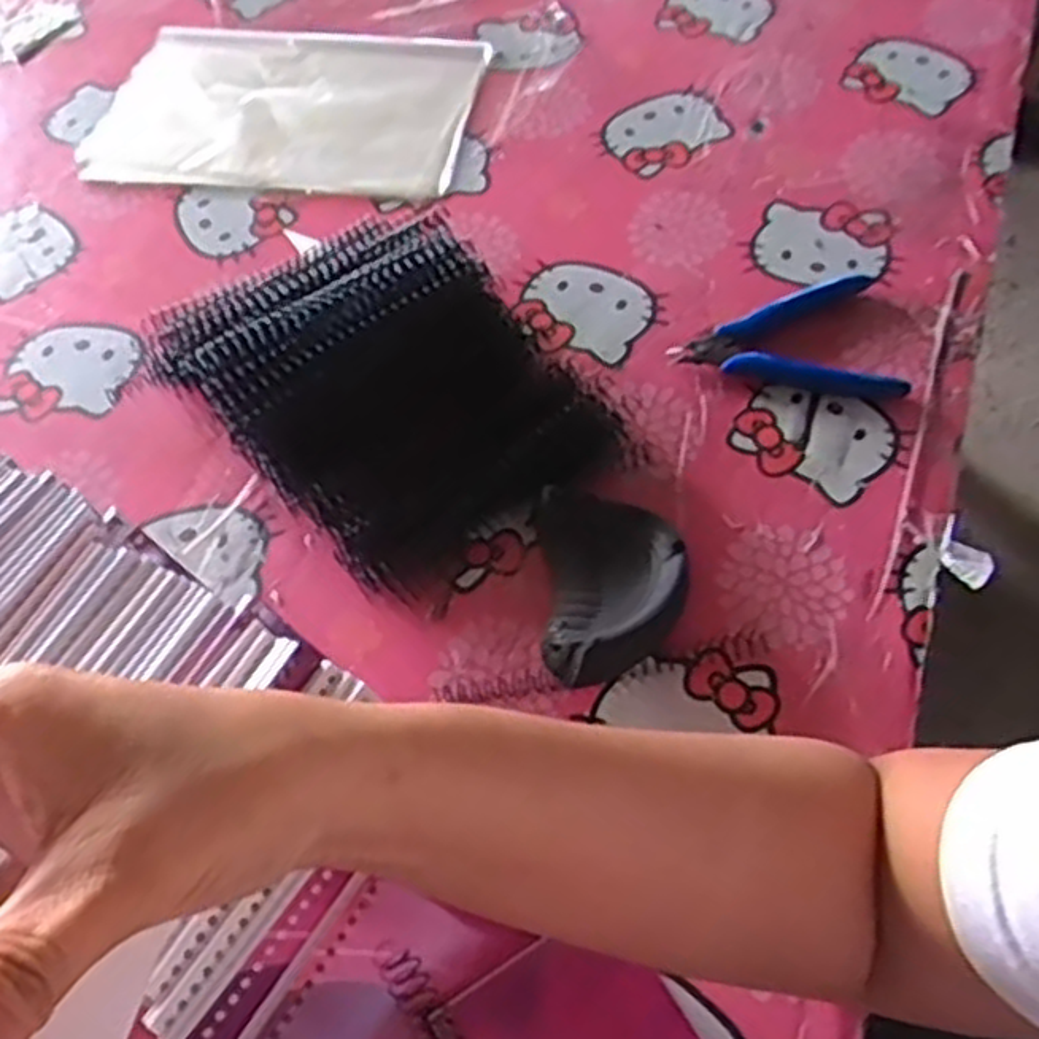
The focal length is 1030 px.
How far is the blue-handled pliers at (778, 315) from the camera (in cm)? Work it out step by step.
Edges: (668, 352), (873, 284)
Actual size across the line of sight ~ 12.3 cm
Size in pixels = sqrt((873 - 668)**2 + (352 - 284)**2) = 216 px
Depth = focal length * actual size / size in pixels = 1030 * 12.3 / 216 = 58.7 cm
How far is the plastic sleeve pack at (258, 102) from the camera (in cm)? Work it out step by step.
Edges: (111, 102), (467, 126)
Actual size across the line of sight ~ 25.1 cm
Size in pixels = sqrt((467 - 111)**2 + (126 - 102)**2) = 357 px
Depth = focal length * actual size / size in pixels = 1030 * 25.1 / 357 = 72.4 cm
